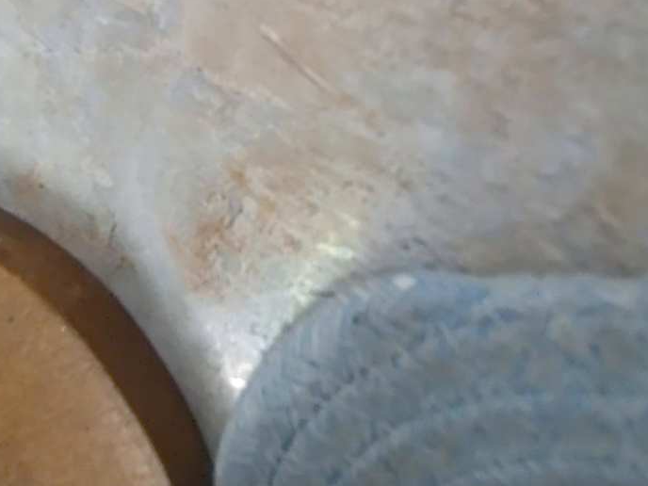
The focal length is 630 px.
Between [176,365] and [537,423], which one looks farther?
[176,365]

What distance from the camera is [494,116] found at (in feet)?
0.24

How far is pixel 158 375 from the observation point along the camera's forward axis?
0.10 m

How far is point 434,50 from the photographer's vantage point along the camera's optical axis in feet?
0.24

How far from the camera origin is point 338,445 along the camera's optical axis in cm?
9.0

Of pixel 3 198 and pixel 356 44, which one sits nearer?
pixel 356 44

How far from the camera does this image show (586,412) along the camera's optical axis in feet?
0.26

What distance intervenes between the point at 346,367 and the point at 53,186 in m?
0.05

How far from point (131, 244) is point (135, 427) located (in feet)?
0.08

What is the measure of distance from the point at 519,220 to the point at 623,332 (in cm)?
1.5

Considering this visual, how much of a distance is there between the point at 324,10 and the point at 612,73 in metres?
0.03

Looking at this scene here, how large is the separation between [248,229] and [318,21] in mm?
29

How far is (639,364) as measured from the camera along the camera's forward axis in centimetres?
7.5

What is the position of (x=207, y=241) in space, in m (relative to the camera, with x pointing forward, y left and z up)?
(0.091, 0.018, 0.000)

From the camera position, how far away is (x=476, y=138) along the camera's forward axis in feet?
0.24

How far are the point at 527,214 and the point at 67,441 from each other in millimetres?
75

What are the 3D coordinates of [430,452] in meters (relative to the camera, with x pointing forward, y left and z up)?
(0.086, -0.012, -0.024)

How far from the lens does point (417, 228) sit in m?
0.08

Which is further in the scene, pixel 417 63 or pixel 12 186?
pixel 12 186

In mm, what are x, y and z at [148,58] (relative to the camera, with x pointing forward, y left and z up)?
(84, 25, 24)

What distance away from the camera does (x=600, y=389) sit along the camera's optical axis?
0.253 feet
